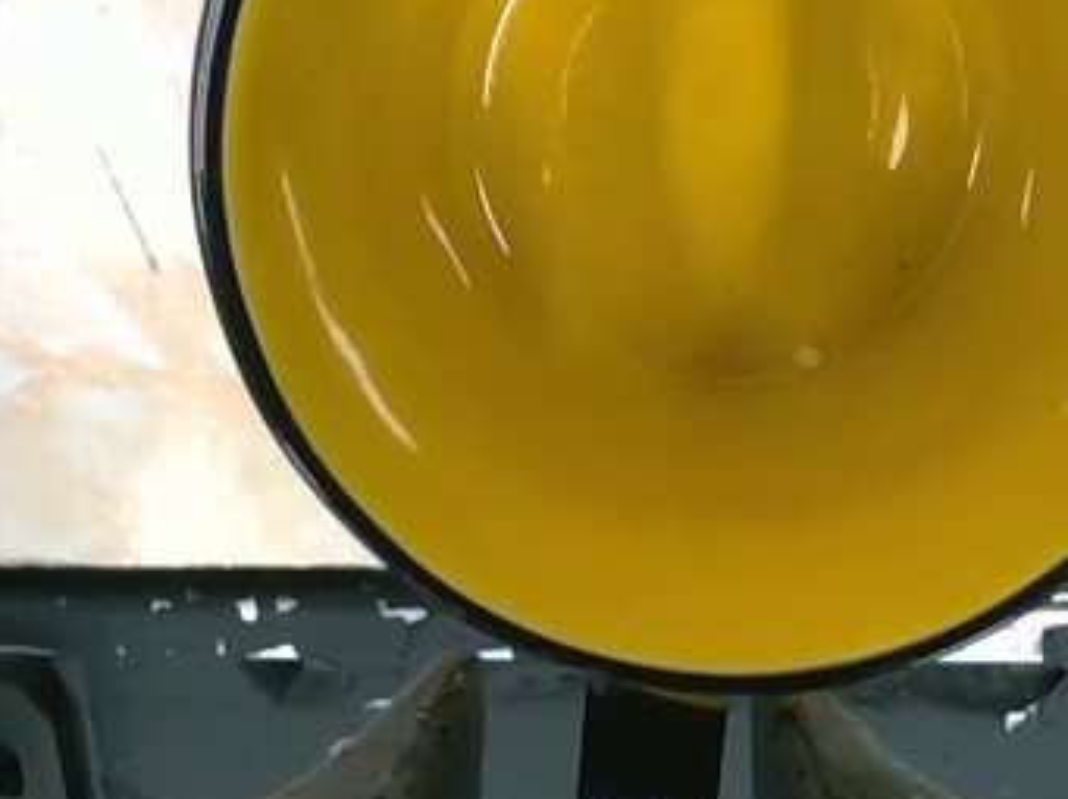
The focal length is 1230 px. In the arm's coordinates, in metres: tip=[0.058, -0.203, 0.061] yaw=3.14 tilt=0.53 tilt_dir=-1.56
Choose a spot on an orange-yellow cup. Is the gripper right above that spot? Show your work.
Orange-yellow cup: at (750, 177)
Going straight down, the gripper lands at: (615, 679)
Offset right in the image: about 0.017 m
Offset up in the image: about 0.058 m
Image right, in the arm's axes = (cos(yaw), sin(yaw)) = (cos(3.14), sin(3.14)) = (-1.000, 0.002)
Image up, in the arm's axes = (-sin(yaw), cos(yaw)) = (-0.002, -1.000)
Move = offset right * image right + offset up * image up = 0.017 * (-1.000, 0.002) + 0.058 * (-0.002, -1.000) = (-0.017, -0.058) m
Target = tip + move = (0.058, -0.203) + (-0.017, -0.058) = (0.041, -0.261) m
Length of the move = sqrt((-0.017)^2 + (-0.058)^2) = 0.060 m
Lined up (within 0.02 m)? 0.060 >= 0.02, so no
